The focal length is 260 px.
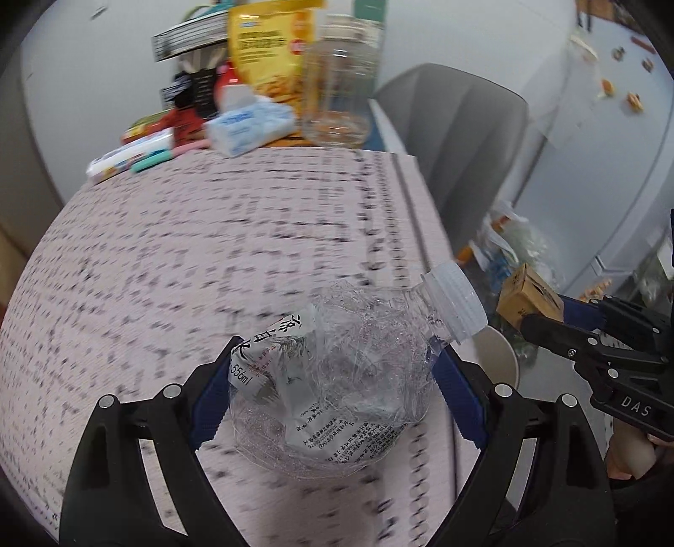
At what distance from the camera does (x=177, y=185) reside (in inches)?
12.12

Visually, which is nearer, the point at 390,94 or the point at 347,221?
the point at 347,221

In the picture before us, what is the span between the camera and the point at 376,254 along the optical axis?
0.25 m

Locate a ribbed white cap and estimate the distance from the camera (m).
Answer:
[456, 301], 0.097 m

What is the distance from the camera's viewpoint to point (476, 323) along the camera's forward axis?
9.4 centimetres

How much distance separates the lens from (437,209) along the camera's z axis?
0.69 metres

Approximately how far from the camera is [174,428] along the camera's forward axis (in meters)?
0.05

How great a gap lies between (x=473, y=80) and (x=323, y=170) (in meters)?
0.55

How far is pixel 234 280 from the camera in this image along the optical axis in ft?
0.71

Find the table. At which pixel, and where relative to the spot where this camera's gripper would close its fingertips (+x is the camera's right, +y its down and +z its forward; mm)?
(210, 261), offset (-121, -42, 98)

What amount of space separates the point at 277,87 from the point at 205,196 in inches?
12.54

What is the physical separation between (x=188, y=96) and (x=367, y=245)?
28.80 inches

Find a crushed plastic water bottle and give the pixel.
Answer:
(337, 378)

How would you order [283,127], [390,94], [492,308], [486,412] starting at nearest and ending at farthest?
[486,412] → [283,127] → [390,94] → [492,308]

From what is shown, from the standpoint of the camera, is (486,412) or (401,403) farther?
(401,403)

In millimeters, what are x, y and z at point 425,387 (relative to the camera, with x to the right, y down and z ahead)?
(40, 53, 103)

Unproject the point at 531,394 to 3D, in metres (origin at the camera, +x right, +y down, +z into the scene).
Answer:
(0.857, 0.552, 0.798)

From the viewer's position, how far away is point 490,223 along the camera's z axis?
886 millimetres

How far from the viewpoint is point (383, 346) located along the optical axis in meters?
0.11

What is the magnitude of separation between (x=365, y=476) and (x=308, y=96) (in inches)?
17.99
